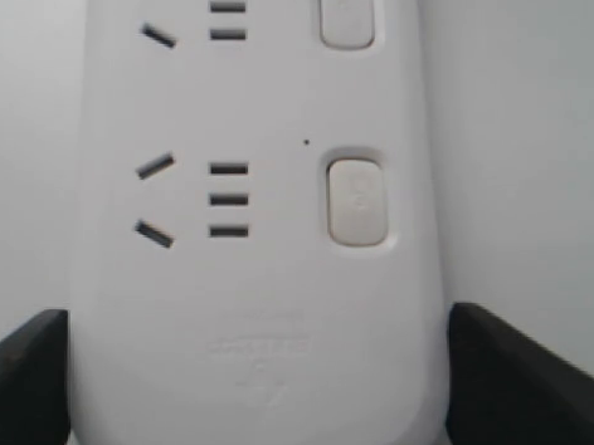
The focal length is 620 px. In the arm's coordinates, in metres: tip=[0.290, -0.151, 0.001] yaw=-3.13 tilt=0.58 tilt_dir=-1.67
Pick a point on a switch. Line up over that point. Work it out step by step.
Switch: at (358, 201)
Where the gripper would land: (261, 377)
Error right in the image ≈ 0.016 m
Error up in the image ≈ 0.032 m
Image right, in the arm's axes = (cos(yaw), sin(yaw)) = (cos(-3.13), sin(-3.13)) = (-1.000, -0.012)
Image up, in the arm's axes = (-sin(yaw), cos(yaw)) = (0.012, -1.000)
Move = error right · image right + error up · image up = 0.016 · (-1.000, -0.012) + 0.032 · (0.012, -1.000) = (-0.016, -0.032) m
Target = tip + move = (0.290, -0.151) + (-0.016, -0.032) = (0.274, -0.183) m
Length of the move = √((-0.016)² + (-0.032)²) = 0.036 m
Lined up before moving (within 0.02 m)? 0.036 ≥ 0.02, so no
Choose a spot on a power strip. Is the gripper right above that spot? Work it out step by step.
Power strip: at (259, 314)
Where the gripper would land: (261, 377)
Error right in the image ≈ -0.002 m
Error up in the image ≈ 0.011 m
Image right, in the arm's axes = (cos(yaw), sin(yaw)) = (cos(-3.13), sin(-3.13)) = (-1.000, -0.012)
Image up, in the arm's axes = (-sin(yaw), cos(yaw)) = (0.012, -1.000)
Move = error right · image right + error up · image up = -0.002 · (-1.000, -0.012) + 0.011 · (0.012, -1.000) = (0.002, -0.011) m
Target = tip + move = (0.290, -0.151) + (0.002, -0.011) = (0.292, -0.162) m
Length of the move = √(0.002² + (-0.011)²) = 0.011 m
Lined up (within 0.02 m)? 0.011 < 0.02, so yes
